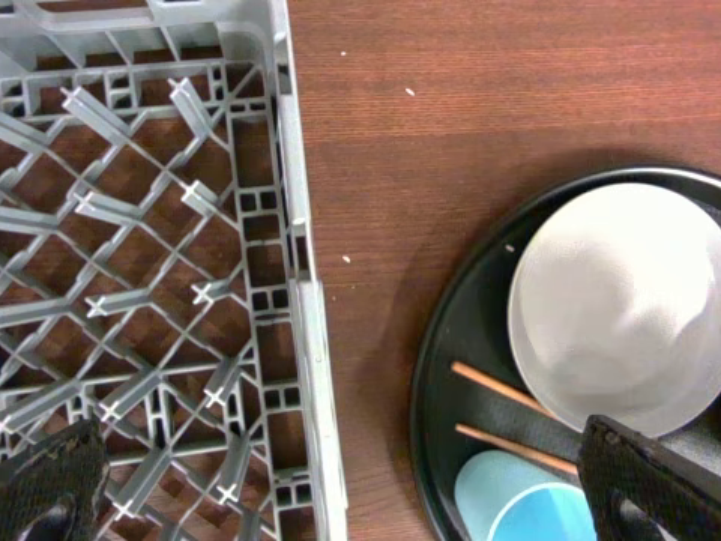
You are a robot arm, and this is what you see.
If the gripper shifted slightly left, as seen from its camera, would its distance to the blue cup @ column 541, row 504 become smaller or larger?
Larger
To tow the thin wooden chopstick @ column 541, row 457 further from the centre of the photo, which side of it should the rope be tied to, right or left?
Right
For someone behind the camera facing the same way, is the blue cup @ column 541, row 504 on their right-hand side?
Yes
